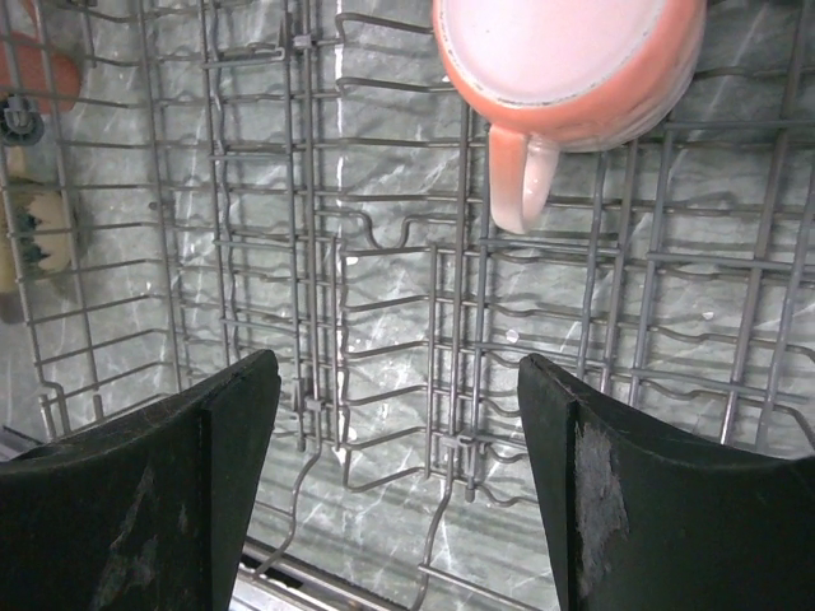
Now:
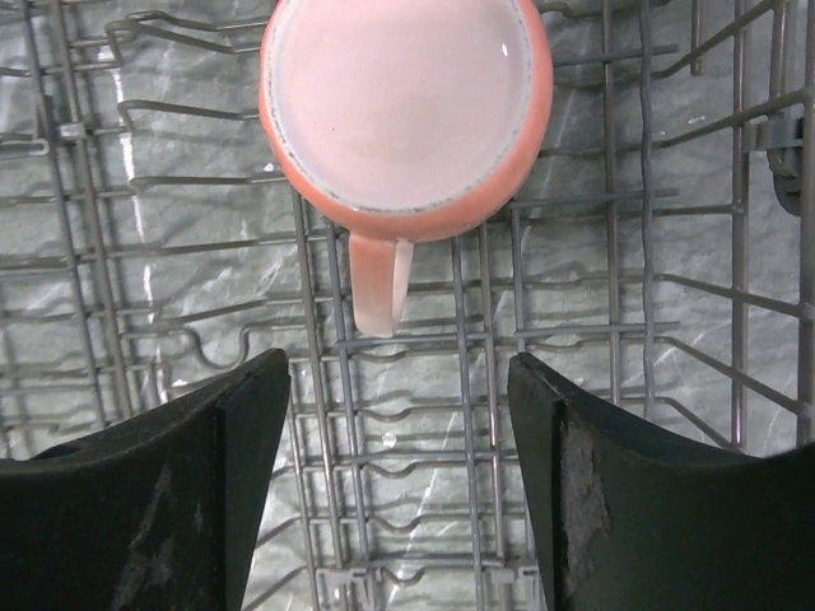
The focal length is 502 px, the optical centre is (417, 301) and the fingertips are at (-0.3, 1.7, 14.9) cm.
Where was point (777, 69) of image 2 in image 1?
out of view
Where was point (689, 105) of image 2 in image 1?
out of view
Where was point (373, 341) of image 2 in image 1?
[511, 243]
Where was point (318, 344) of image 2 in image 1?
[465, 240]
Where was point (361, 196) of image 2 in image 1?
[500, 89]
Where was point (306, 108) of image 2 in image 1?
[467, 13]
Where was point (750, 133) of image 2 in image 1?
out of view
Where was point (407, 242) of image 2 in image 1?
[541, 140]
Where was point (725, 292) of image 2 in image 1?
out of view
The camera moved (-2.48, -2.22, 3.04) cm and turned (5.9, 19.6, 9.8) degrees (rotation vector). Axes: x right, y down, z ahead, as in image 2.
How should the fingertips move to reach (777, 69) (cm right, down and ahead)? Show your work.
In image 1: out of view, so can't triangulate
Depth by eye ≈ 15.5 cm
Right of the camera ≈ 11.3 cm
Down from the camera ≈ -7.3 cm
Offset = (right, down, depth) - fingertips = (11.3, -7.3, 15.5) - (-0.3, 1.7, 14.9) = (11.6, -9.0, 0.6) cm
Is that point where the fingertips would close? no
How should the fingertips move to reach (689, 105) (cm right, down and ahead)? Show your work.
In image 1: out of view, so can't triangulate
Depth by eye ≈ 21.8 cm
Right of the camera ≈ 12.0 cm
Down from the camera ≈ -8.7 cm
Offset = (right, down, depth) - fingertips = (12.0, -8.7, 21.8) - (-0.3, 1.7, 14.9) = (12.3, -10.4, 6.9) cm
Is that point where the fingertips would close? no
